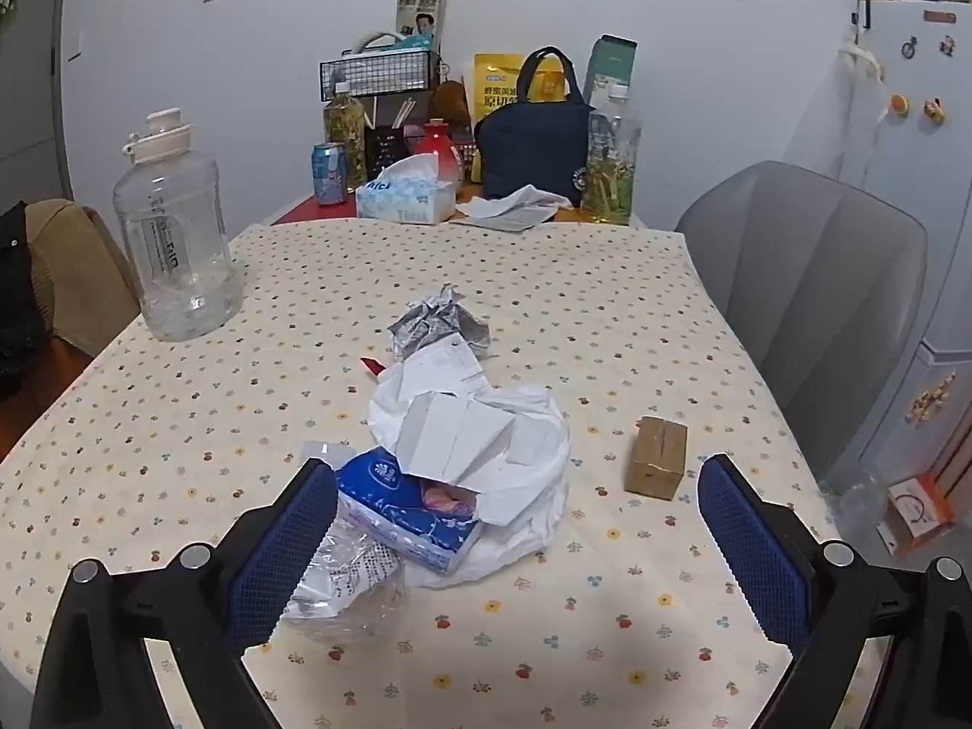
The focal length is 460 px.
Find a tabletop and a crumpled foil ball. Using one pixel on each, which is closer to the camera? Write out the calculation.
Tabletop: at (147, 453), depth ≈ 24.5 cm
Crumpled foil ball: at (439, 324), depth ≈ 33.4 cm
Comparison: 24.5 < 33.4
Closer: tabletop
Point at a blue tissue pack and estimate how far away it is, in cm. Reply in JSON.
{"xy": [405, 512], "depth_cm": 19.7}
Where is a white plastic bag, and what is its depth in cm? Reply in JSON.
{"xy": [535, 530], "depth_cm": 20.3}
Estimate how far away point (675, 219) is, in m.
1.15
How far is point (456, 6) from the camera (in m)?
0.87
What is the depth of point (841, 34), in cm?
81.5
